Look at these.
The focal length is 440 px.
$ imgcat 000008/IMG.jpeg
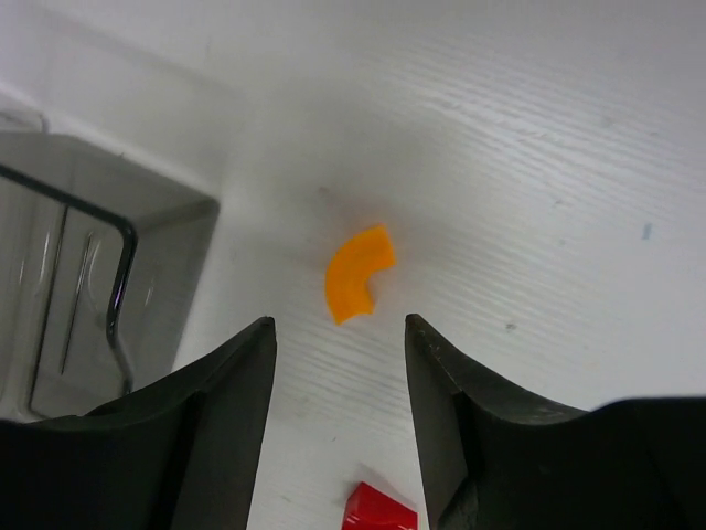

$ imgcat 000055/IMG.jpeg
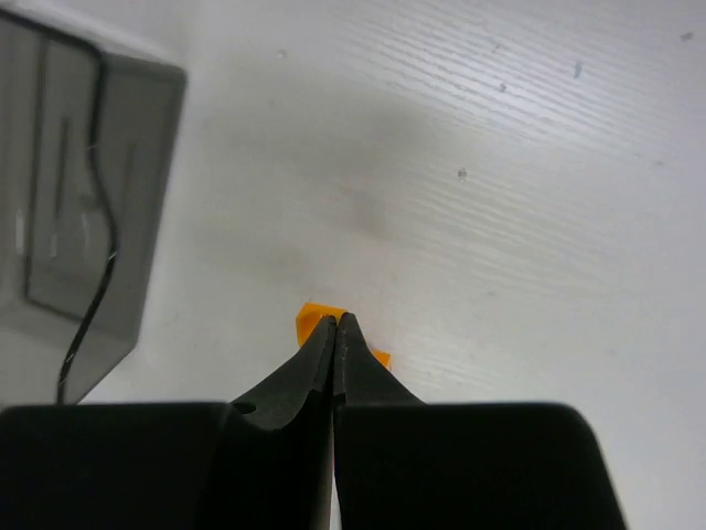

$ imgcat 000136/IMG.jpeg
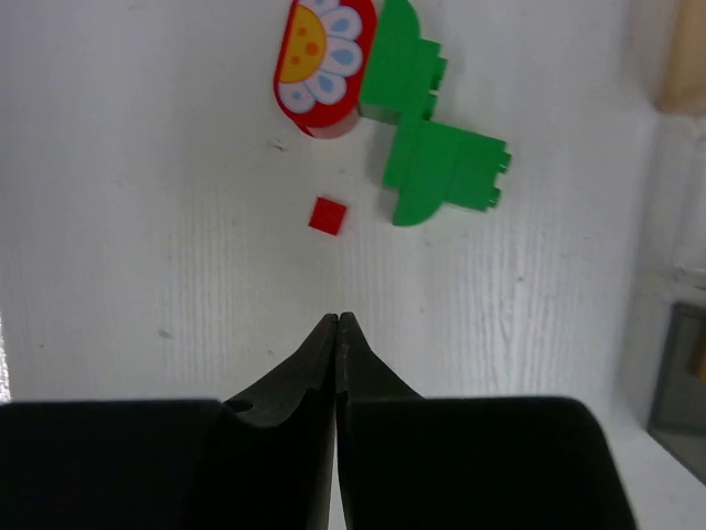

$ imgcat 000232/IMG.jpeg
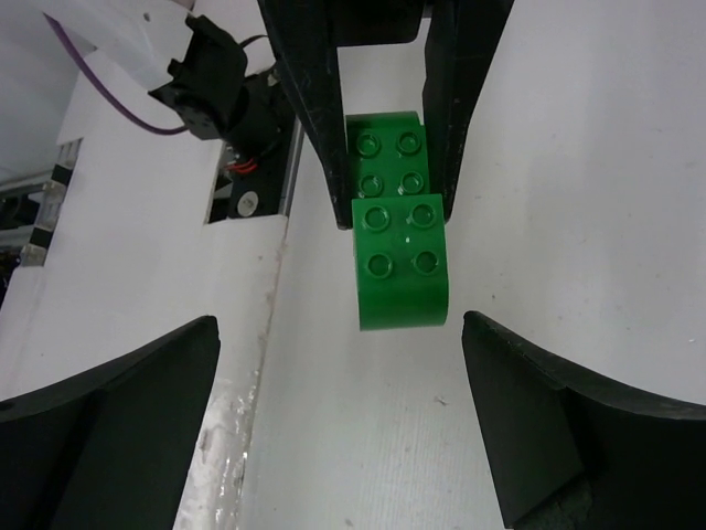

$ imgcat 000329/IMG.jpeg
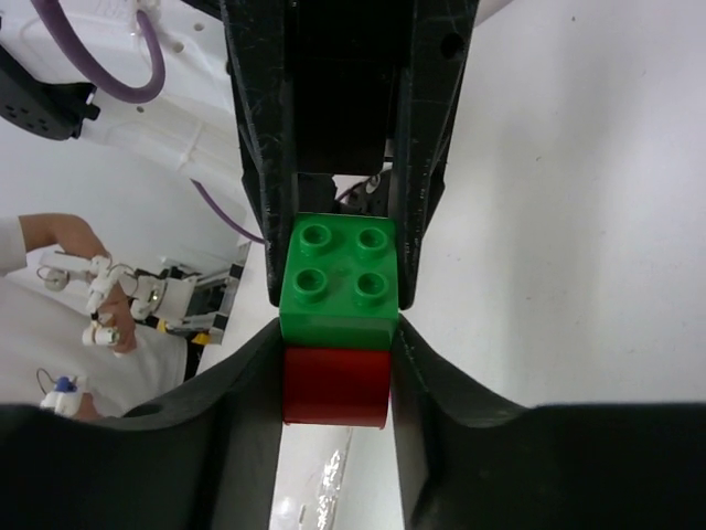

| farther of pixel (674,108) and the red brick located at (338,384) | Pixel (674,108) |
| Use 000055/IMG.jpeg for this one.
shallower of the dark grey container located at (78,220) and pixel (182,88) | Pixel (182,88) |
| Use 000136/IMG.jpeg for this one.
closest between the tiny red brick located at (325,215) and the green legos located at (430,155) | The green legos |
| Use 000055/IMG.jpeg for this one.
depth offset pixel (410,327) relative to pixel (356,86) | 37 millimetres |
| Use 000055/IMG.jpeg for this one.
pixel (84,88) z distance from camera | 202 millimetres |
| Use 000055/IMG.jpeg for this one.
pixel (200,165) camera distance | 209 millimetres |
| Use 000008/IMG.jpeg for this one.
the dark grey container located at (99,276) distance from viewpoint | 199 millimetres |
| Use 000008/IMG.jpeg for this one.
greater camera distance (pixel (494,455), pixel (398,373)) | Pixel (398,373) |
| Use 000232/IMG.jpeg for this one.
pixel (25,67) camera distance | 937 millimetres |
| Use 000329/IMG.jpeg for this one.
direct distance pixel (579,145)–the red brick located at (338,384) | 332 millimetres |
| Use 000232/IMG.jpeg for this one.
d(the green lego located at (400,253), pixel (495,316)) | 198 millimetres |
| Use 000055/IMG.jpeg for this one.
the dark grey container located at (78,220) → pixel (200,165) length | 76 millimetres |
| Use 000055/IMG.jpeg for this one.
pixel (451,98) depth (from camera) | 187 millimetres |
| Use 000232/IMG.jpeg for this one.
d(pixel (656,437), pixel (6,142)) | 1411 millimetres |
